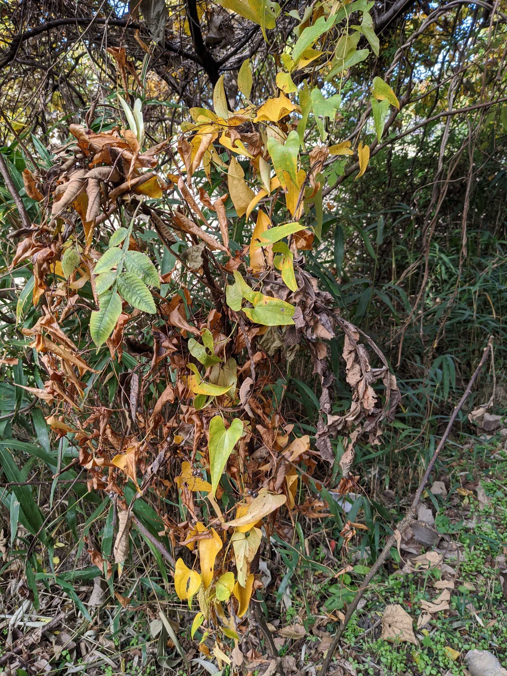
What's the z-distance of the yellowing leaf with spots at (208, 553) from the camera? [inches] Roughly is fine. Just the number. 25
Kindly provide the distance between the curled dry leaf at (258, 509) and the yellowing leaf with spots at (208, 553). [inches] Roughly is fine. Just the number. 4
Who's farther from the camera here, the fallen leaf on ground at (397, 624) or the curled dry leaf at (258, 509)? fallen leaf on ground
What's the z-distance of pixel (325, 322) from the camera? [inches] Roughly is fine. Just the number. 22
pixel (208, 538) vs pixel (54, 253), which is further away pixel (208, 538)
Give me the depth of pixel (123, 291). [inches] Roughly is fine. Just the number. 18
